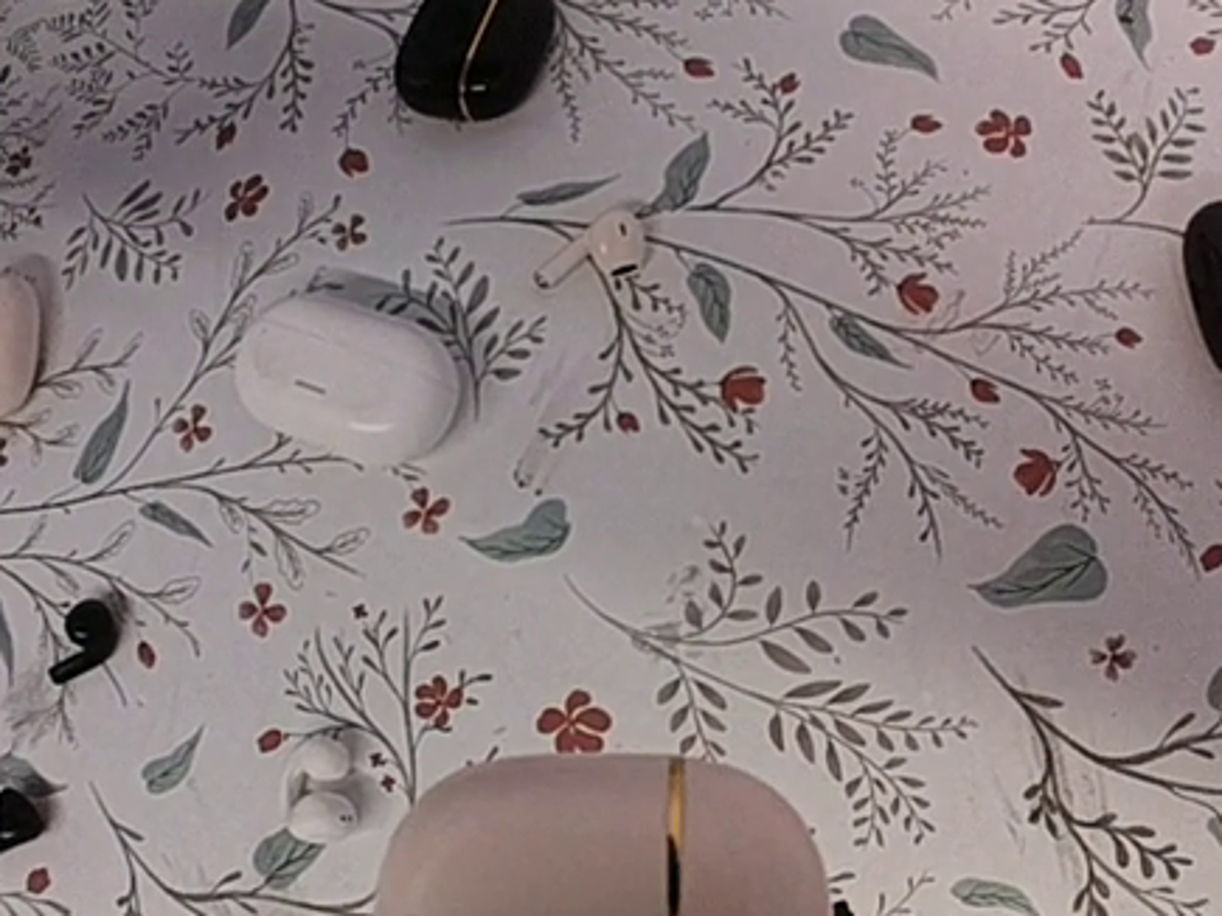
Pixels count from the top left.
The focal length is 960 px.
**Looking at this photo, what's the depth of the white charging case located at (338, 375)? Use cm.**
23.8cm

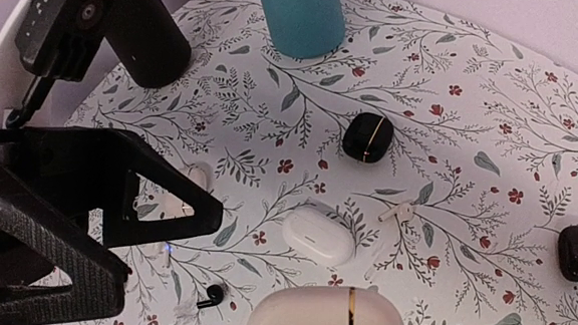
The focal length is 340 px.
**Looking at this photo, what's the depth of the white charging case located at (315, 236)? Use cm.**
28.7cm

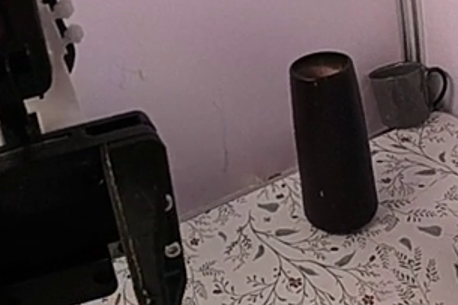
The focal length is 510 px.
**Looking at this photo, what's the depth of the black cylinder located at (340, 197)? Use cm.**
59.0cm

